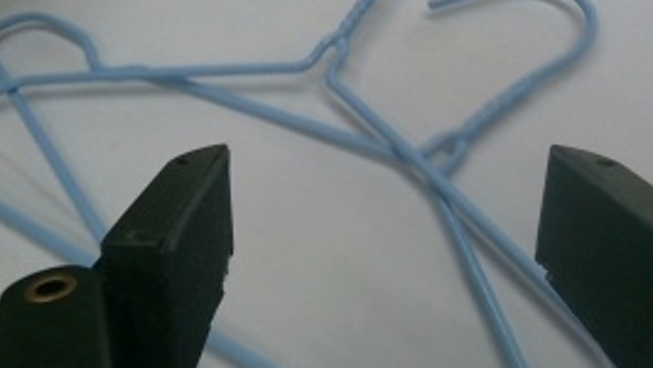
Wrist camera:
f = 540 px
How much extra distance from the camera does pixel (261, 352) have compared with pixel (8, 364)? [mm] 111 mm
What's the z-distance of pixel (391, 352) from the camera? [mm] 160 mm
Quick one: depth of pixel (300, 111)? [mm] 208 mm
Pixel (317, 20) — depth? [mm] 229 mm
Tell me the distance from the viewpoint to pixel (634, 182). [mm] 84 mm
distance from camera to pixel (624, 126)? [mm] 181 mm
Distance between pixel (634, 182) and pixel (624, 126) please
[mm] 112 mm
